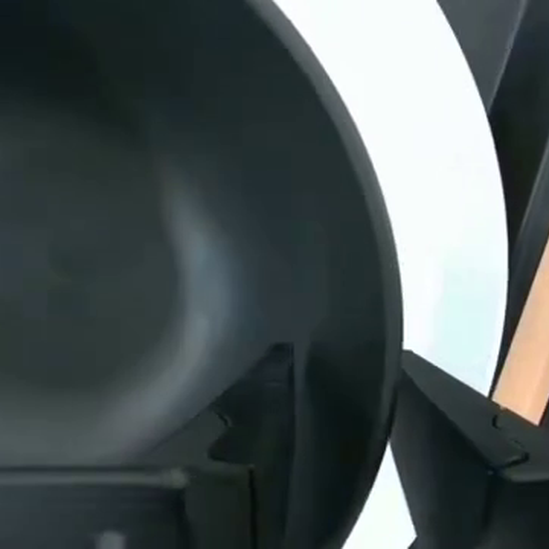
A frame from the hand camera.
Prompt: how far ahead along the gripper direction is the bowl @ <34, 260>
I need it in cm. No need to be exact. Tell me briefly.
Response: Still 3 cm.

Prompt: The bowl @ <34, 260> is the target. How far do I shift sideways and vertically to align, in cm? No need to be exact. Answer in a sentence.
Response: Correction is 8 cm left and 1 cm up.

